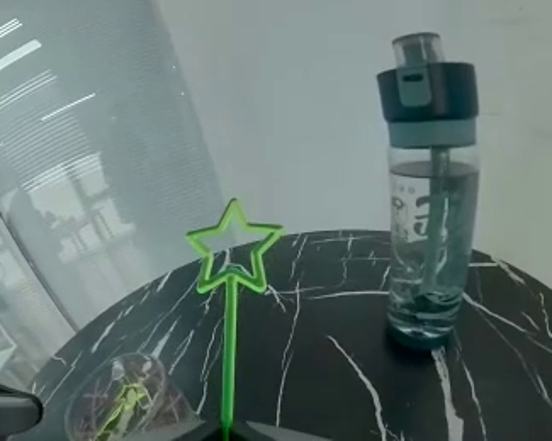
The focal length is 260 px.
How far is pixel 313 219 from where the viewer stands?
56.61 inches

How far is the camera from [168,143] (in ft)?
3.92

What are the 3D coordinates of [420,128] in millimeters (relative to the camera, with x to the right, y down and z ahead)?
(95, -64, 168)

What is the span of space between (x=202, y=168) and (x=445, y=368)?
1.26 m

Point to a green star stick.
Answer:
[233, 246]

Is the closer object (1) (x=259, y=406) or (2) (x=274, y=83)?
(1) (x=259, y=406)

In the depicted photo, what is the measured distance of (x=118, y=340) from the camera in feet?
1.07

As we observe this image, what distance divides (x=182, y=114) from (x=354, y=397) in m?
1.31

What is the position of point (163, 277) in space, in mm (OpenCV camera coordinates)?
(-244, 117, 514)

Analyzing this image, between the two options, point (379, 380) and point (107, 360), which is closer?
point (379, 380)

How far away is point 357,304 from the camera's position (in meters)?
0.31

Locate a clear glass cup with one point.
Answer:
(112, 404)

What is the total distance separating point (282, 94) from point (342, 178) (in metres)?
0.52

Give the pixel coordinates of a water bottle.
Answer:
(433, 195)

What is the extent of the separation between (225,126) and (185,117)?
7.84 inches

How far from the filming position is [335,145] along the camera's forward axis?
4.483ft

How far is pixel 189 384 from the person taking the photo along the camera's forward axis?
0.753ft

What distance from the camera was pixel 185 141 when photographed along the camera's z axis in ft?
4.02

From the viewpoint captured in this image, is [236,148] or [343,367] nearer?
[343,367]

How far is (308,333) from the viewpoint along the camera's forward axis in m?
0.28
